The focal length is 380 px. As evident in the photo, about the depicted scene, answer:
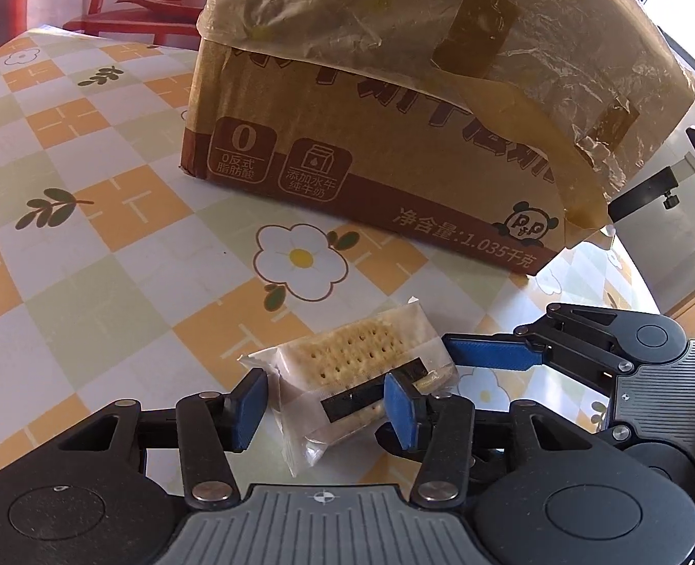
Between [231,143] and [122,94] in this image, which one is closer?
[231,143]

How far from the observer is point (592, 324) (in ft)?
0.552

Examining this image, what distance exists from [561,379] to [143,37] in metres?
0.709

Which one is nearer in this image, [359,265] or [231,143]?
[231,143]

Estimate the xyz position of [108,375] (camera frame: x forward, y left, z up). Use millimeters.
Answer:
(138, 102, -40)

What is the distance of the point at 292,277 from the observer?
20.9cm

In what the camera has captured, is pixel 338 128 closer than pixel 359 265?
Yes

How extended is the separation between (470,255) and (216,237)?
182 millimetres

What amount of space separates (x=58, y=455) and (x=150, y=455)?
0.079 metres

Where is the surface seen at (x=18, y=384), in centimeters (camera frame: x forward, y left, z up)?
(11.5, 14.0, -4.4)

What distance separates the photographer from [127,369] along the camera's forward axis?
0.472 feet

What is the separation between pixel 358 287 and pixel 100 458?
17.7 centimetres

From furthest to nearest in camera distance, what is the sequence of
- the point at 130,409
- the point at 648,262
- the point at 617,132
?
the point at 648,262, the point at 617,132, the point at 130,409

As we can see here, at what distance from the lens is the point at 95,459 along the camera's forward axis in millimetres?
58

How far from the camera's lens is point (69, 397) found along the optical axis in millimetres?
125

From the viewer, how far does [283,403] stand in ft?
0.480

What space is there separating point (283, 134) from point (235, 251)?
7.0 cm

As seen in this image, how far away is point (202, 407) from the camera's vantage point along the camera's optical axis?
0.091m

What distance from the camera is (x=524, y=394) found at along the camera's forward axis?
8.90 inches

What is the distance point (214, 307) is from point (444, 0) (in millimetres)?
184

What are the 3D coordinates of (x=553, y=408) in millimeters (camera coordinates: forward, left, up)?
(228, -143, -86)

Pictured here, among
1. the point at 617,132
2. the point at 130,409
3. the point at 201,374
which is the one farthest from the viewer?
the point at 617,132

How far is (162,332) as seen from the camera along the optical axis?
16.1 centimetres
